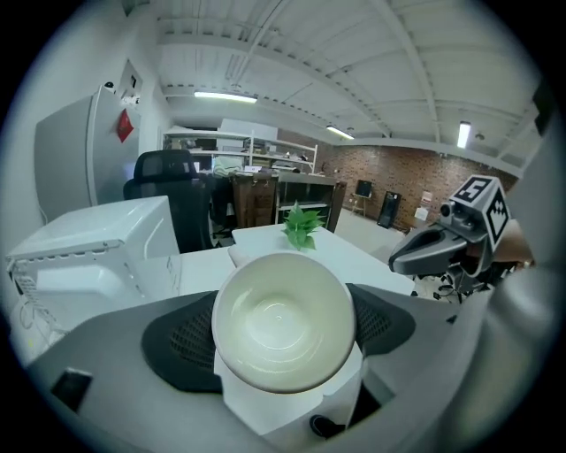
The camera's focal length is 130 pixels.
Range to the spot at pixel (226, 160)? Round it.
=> 1.27m
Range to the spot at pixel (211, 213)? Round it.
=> 1.71m
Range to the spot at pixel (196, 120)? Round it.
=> 2.76m
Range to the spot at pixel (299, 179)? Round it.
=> 1.13m
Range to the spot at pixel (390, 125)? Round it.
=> 2.59m
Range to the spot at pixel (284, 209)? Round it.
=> 1.19m
